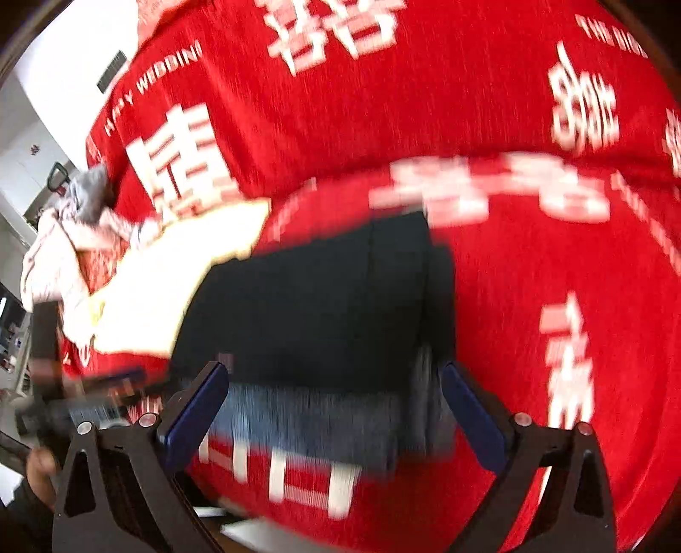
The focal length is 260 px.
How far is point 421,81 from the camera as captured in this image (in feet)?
0.889

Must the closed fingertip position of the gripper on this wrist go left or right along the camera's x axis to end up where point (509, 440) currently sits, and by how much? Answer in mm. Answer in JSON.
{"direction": "right", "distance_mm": 52}

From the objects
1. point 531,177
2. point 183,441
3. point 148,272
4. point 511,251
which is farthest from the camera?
point 148,272

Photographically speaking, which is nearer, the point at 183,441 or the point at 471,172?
the point at 183,441

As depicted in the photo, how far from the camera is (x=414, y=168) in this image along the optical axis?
37.9 cm

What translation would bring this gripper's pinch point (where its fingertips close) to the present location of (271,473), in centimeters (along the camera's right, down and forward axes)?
(-5.4, 12.1, 5.1)

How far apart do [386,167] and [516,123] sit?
240 millimetres

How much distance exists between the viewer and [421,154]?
1.207 feet

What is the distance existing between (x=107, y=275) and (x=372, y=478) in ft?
2.663

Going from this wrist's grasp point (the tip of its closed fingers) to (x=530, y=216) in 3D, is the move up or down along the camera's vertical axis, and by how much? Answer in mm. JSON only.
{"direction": "up", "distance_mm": 118}

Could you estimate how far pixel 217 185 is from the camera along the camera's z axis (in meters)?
0.522

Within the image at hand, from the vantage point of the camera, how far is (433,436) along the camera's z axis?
0.445 ft

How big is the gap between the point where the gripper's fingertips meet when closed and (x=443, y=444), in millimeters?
90

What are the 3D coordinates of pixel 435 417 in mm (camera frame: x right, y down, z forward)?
(63, 79, 140)

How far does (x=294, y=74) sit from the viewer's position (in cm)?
31.6

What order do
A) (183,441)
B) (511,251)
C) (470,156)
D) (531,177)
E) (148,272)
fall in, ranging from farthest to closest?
(148,272) > (470,156) > (531,177) > (511,251) > (183,441)

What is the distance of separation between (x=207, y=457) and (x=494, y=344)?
11.55 inches

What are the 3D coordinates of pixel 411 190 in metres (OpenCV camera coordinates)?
(0.109, -0.139, 0.335)

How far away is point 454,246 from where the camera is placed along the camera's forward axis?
0.237 m

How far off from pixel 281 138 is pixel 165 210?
406 mm

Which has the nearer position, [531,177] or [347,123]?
[531,177]

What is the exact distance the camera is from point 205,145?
1.509ft

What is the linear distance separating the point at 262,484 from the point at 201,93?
0.651 m

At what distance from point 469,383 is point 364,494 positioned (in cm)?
12.9

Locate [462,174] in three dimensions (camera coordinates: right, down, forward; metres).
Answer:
(0.188, -0.167, 0.320)

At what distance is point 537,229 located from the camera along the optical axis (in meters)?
0.208
